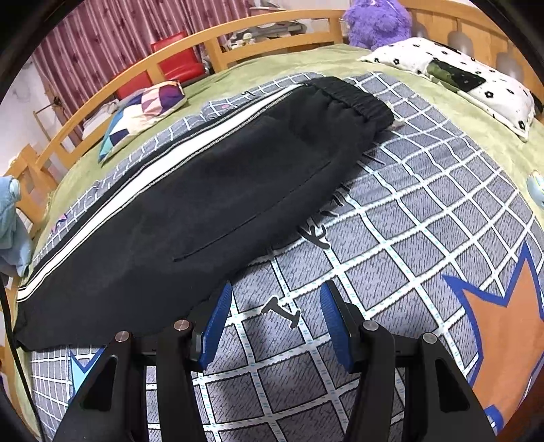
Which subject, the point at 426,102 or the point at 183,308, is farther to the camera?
the point at 426,102

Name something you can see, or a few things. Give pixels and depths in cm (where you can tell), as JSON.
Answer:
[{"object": "checked blanket", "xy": [424, 211], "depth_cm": 15.7}, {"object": "pants", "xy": [190, 211]}, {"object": "patterned cushion", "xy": [142, 112], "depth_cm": 49.7}]

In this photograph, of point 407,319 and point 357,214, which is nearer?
point 407,319

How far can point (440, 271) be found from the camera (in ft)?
0.402

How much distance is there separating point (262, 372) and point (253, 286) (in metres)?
0.067

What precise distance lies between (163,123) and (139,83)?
161.0 centimetres

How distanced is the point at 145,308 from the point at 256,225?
0.120 m

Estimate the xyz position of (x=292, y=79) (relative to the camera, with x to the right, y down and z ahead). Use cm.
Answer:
(4.3, -38.9, 43.1)

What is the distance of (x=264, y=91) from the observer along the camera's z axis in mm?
411

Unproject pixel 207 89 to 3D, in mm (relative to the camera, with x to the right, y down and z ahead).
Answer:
(-241, -507, 593)

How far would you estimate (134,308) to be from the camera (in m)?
0.145

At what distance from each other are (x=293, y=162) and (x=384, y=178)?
9.4cm

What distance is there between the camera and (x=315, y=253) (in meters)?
0.162

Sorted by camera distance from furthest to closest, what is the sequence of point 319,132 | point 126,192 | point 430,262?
point 126,192, point 319,132, point 430,262

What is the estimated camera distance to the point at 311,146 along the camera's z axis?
20.9 centimetres

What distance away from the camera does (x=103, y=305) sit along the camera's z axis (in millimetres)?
148

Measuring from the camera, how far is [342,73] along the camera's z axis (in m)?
0.444

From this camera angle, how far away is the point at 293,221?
16.1 cm
